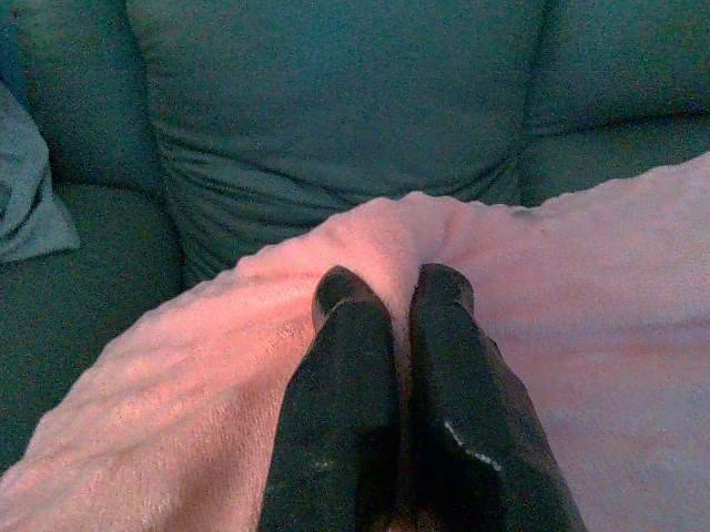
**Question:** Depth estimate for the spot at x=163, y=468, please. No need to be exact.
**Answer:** Depth: 3 in.

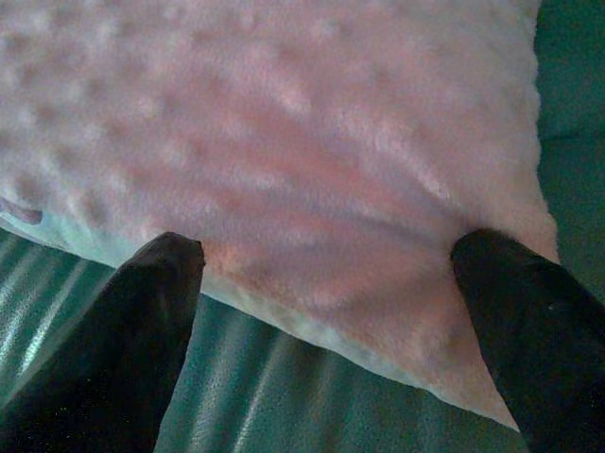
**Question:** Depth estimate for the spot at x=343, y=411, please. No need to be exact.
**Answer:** Depth: 5 in.

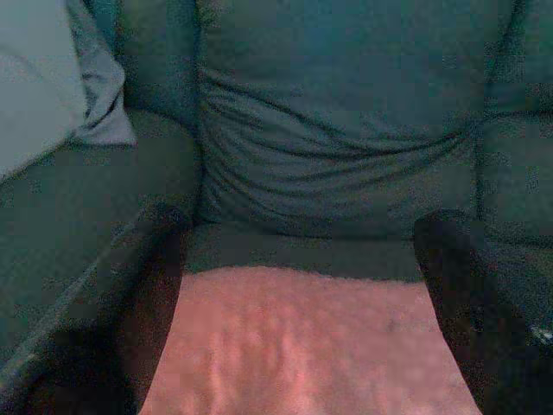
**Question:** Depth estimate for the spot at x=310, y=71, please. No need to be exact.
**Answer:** Depth: 20 in.

